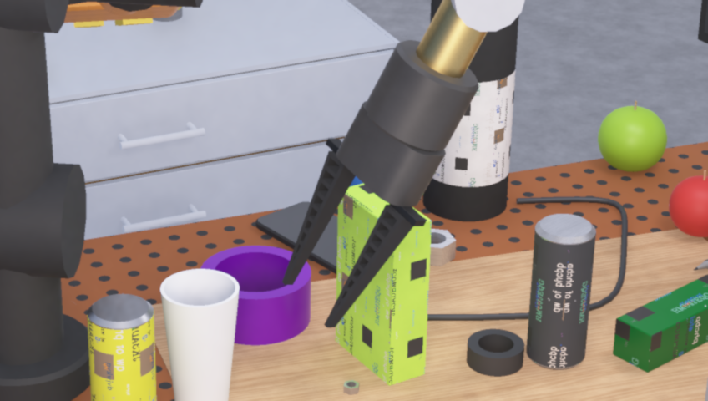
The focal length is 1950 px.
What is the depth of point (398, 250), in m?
1.65
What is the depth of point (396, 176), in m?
1.49
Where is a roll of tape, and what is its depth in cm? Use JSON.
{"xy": [275, 300], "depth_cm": 175.1}
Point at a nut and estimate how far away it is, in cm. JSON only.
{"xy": [351, 388], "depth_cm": 169.4}
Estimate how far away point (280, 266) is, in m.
1.82
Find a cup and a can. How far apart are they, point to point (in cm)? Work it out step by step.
Cup: at (200, 332), depth ≈ 162.0 cm
Can: at (560, 291), depth ≈ 170.0 cm
Gap in the image plane ≈ 30.9 cm
Depth gap = 170.0 - 162.0 = 8.0 cm
Distance = √(gap in the image plane² + depth gap²) = √(30.9² + 8.0²) = 31.9 cm
